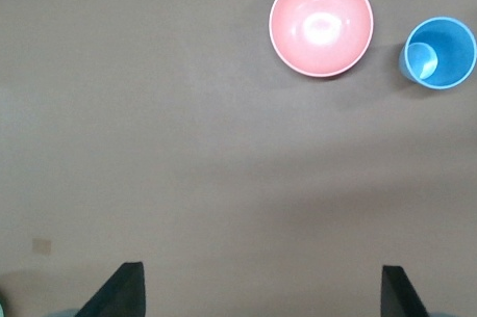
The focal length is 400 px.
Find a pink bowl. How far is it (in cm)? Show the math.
Position in the image: (322, 19)
Edge pixels: (269, 24), (372, 24)
Span in the image = 372 - 269 = 103 px
Actual span ≈ 13.8 cm
Depth = focal length × actual span / span in the image = 400 × 13.8 / 103 = 53.6 cm
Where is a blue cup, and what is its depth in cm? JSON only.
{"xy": [440, 53], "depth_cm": 55.9}
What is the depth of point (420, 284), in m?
0.593
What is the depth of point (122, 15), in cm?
59.4
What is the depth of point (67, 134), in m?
0.609
